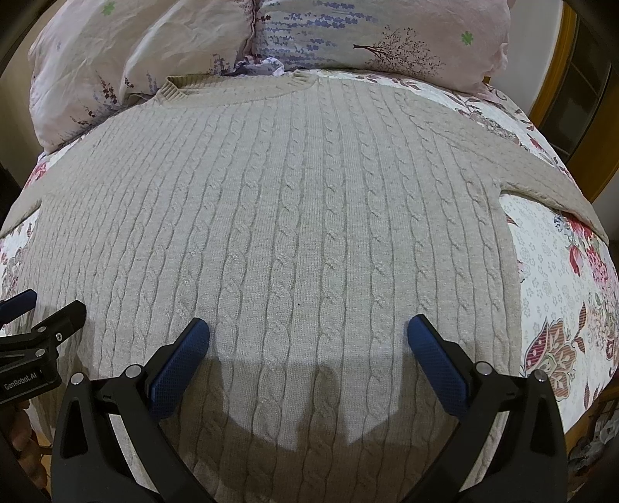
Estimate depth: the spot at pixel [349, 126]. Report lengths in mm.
It's roughly 178 millimetres from the lens.
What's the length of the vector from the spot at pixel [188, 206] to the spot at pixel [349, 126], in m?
Approximately 0.142 metres.
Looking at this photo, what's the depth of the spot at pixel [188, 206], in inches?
About 5.5 inches from the camera.
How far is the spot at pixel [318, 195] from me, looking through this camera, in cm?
Its depth is about 14.4 centimetres.
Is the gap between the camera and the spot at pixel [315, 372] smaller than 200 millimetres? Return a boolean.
True
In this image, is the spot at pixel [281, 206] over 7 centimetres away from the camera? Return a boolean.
True
